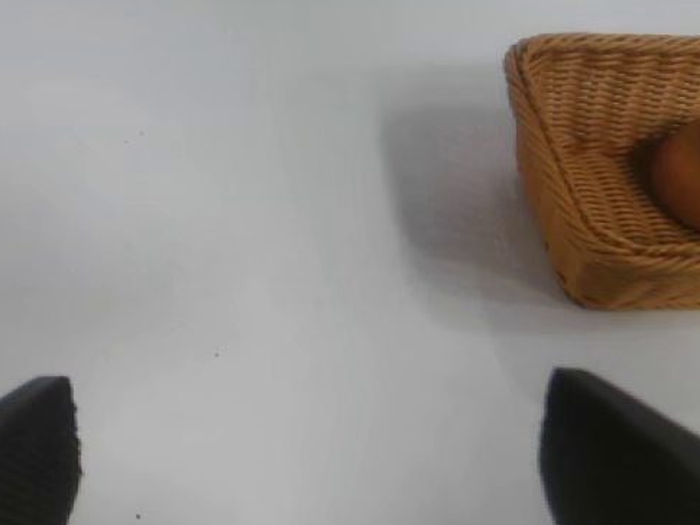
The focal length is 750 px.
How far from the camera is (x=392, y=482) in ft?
1.216

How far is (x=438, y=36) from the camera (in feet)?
2.068

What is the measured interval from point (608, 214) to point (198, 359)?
28.1 cm

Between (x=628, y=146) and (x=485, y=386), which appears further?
(x=628, y=146)

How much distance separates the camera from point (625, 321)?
1.478ft

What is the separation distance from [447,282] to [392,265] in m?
0.035

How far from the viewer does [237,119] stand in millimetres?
543

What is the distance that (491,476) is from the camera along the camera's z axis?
1.241 ft

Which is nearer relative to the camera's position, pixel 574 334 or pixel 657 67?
pixel 574 334

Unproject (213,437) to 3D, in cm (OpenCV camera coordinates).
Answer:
(-6.9, 8.9, 37.7)

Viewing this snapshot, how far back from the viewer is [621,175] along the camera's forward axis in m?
0.529

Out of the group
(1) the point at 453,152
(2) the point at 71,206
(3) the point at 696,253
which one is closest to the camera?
(3) the point at 696,253

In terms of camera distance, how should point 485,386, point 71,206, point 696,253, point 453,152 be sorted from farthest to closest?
point 453,152 → point 71,206 → point 485,386 → point 696,253

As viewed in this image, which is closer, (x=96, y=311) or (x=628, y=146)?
(x=96, y=311)

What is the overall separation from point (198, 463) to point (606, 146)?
36.1 centimetres

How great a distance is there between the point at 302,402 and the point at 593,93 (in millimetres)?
291

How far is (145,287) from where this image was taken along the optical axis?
0.436 m

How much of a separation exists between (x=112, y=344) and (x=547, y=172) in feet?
0.846

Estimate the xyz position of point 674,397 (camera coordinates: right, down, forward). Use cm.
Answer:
(17.7, 7.4, 41.9)

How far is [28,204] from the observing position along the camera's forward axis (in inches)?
18.55

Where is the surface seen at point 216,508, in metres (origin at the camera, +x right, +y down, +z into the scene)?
(-0.064, 0.117, 0.354)

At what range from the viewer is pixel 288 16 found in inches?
24.76

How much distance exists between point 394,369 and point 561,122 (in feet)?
0.748
